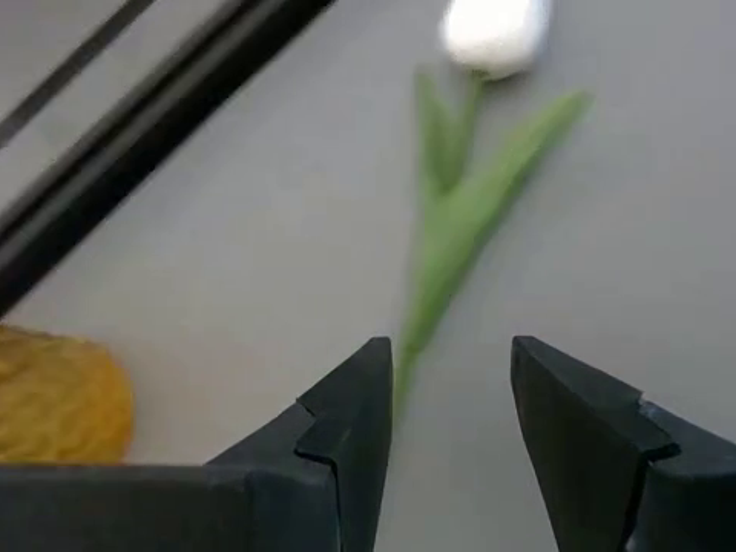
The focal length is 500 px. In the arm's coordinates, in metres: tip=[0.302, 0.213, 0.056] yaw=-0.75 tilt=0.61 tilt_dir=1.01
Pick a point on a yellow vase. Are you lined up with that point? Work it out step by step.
Yellow vase: at (2, 407)
Where the gripper would land if lowered vertically: (459, 380)
Error right in the image: about -0.126 m
Error up in the image: about -0.007 m
Image right, in the arm's axes = (cos(yaw), sin(yaw)) = (cos(-0.75), sin(-0.75)) = (0.732, -0.682)
Image up, in the arm's axes = (-sin(yaw), cos(yaw)) = (0.682, 0.732)
Move = error right * image right + error up * image up = -0.126 * (0.732, -0.682) + (-0.007) * (0.682, 0.732) = (-0.097, 0.081) m
New position = tip + move = (0.302, 0.213) + (-0.097, 0.081) = (0.205, 0.294) m
Length of the move = sqrt((-0.097)^2 + 0.081^2) = 0.126 m
Lined up (within 0.02 m)? 0.126 >= 0.02, so no
